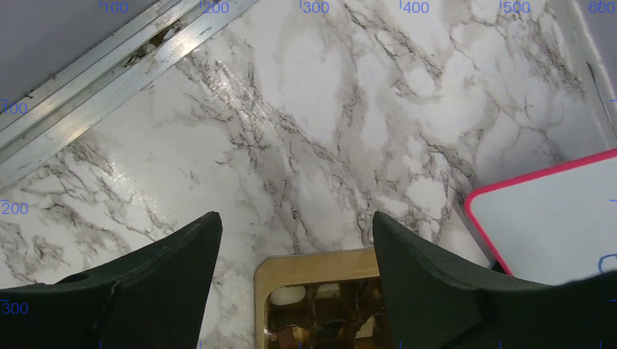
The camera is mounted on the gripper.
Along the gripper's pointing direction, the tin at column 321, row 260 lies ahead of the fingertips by 5.5 cm.
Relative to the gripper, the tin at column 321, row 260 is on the right.
